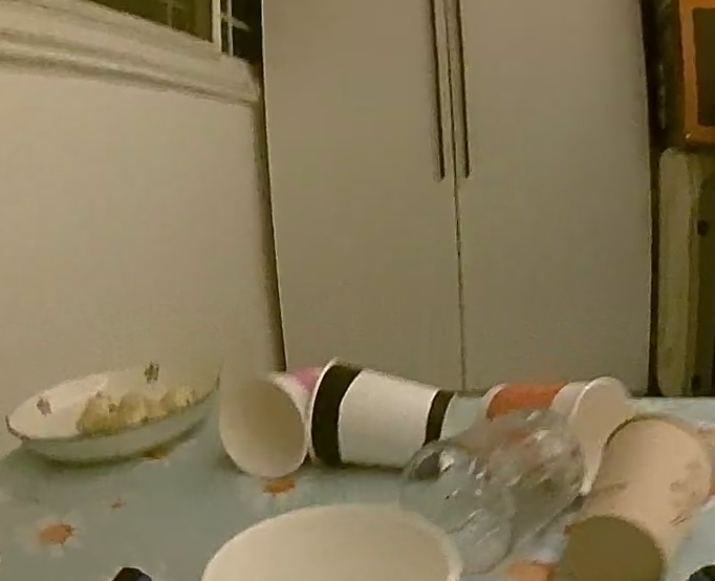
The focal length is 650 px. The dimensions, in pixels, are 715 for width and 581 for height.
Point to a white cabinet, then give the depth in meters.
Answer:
[456, 123], 1.610 meters

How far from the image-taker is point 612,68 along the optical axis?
4.869ft

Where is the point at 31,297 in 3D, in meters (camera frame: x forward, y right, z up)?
(0.914, -0.507, 0.006)

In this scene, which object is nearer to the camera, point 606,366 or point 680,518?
point 680,518

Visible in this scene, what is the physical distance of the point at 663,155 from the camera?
144.5 centimetres

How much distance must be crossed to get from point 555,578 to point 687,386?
1.261 metres

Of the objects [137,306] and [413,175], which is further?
[413,175]

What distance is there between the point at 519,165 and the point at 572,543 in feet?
4.656

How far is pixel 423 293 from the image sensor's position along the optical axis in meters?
1.708

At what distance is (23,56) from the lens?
2.802ft

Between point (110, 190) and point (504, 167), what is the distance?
95.8cm

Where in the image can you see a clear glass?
(498, 485)

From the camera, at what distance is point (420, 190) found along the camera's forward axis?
166.2 centimetres

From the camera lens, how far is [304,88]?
1.693 metres

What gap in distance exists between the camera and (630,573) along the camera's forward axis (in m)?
0.257

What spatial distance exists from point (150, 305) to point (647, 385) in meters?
1.265

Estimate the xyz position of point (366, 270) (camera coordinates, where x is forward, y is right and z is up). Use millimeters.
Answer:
(1736, 23, 55)

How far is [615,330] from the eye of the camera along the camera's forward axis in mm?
1596

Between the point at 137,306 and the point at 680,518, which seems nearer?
the point at 680,518
